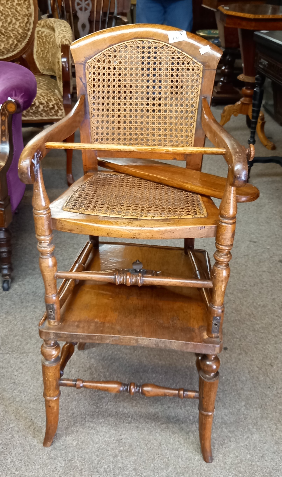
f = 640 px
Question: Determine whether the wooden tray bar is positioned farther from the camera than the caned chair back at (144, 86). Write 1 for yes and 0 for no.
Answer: 0

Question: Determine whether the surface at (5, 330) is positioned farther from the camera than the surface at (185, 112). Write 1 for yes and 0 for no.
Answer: 1

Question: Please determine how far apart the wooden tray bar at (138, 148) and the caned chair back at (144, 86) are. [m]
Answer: Approximately 0.32 metres

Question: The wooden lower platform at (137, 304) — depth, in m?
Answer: Approximately 1.35 metres

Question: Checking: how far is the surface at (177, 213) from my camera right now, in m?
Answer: Approximately 1.27 metres

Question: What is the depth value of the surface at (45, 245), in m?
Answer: Approximately 1.22 metres

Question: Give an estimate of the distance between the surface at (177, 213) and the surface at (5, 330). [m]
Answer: Approximately 0.67 metres

